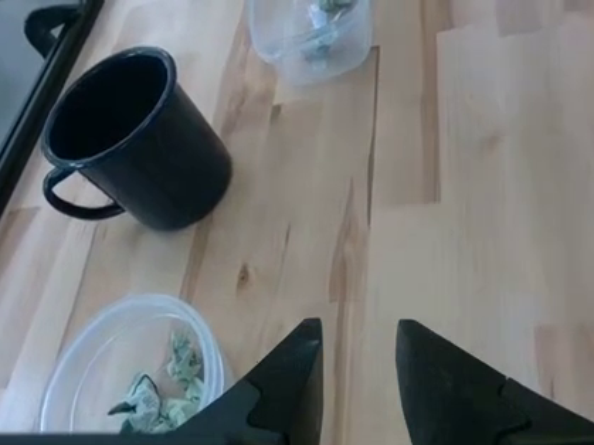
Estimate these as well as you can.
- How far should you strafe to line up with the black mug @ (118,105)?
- For the black mug: 15.7 centimetres left.
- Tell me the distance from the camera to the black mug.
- Looks like 33.2 centimetres.
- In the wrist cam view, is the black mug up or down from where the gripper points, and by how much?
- 4.7 centimetres up relative to the gripper axis.
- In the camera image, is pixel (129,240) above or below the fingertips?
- In the camera image, pixel (129,240) is above the fingertips.
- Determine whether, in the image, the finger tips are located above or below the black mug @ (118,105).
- The finger tips appear below the black mug @ (118,105) in the image.
